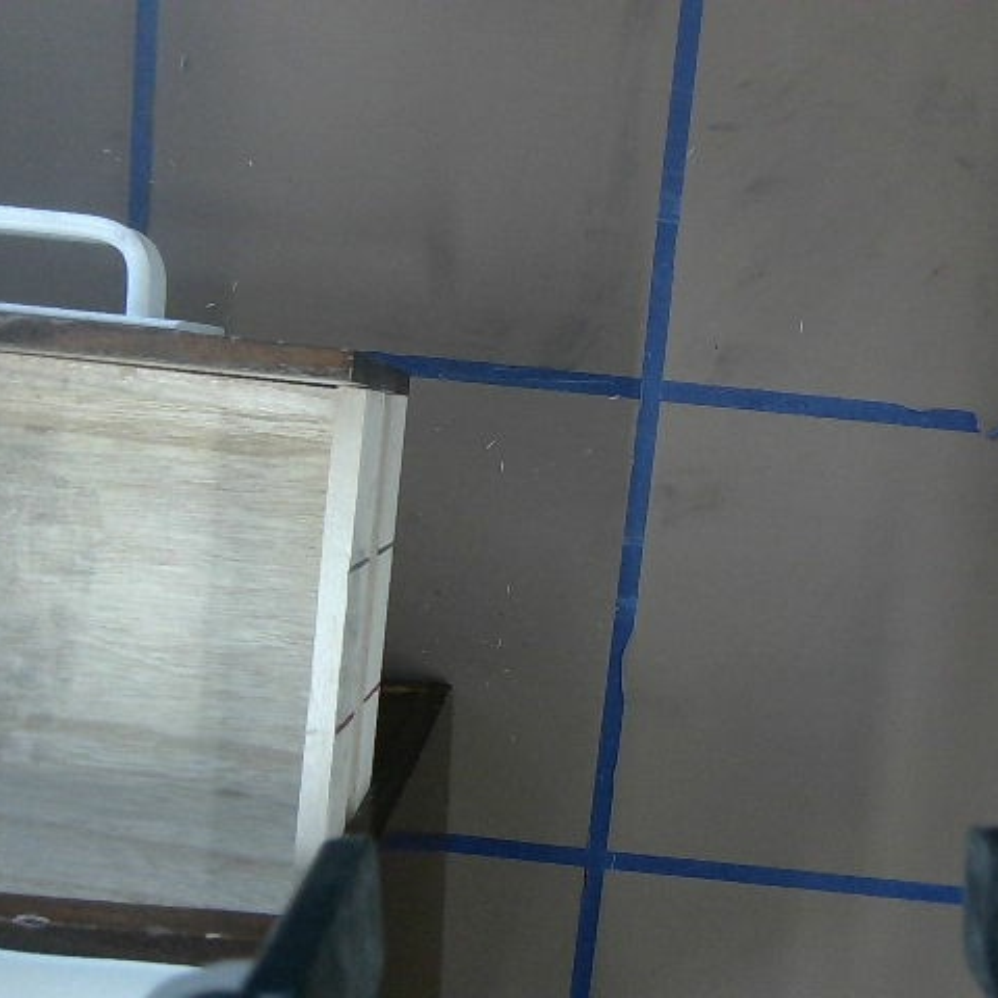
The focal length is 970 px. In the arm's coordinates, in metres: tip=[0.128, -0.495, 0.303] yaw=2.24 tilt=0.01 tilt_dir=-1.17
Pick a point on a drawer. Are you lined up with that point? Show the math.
Drawer: pixel (132, 601)
Going straight down, the gripper lands at: (631, 558)
Gap right in the picture ≈ -0.181 m
Gap up in the picture ≈ 0.008 m (measured in the arm's xy plane; from this camera angle, the point appears below the landing spot)
Picture right, in the arm's axes = (cos(yaw), sin(yaw)) = (cos(2.24), sin(2.24)) = (-0.620, 0.784)
Picture up, in the arm's axes = (-sin(yaw), cos(yaw)) = (-0.784, -0.620)
Move = gap right × picture right + gap up × picture up = -0.181 × (-0.620, 0.784) + 0.008 × (-0.784, -0.620) = (0.106, -0.147) m
New position = tip + move = (0.128, -0.495) + (0.106, -0.147) = (0.234, -0.642) m
Length of the move = √(0.106² + (-0.147)²) = 0.181 m
Lined up (within 0.02 m)? 0.181 ≥ 0.02, so no
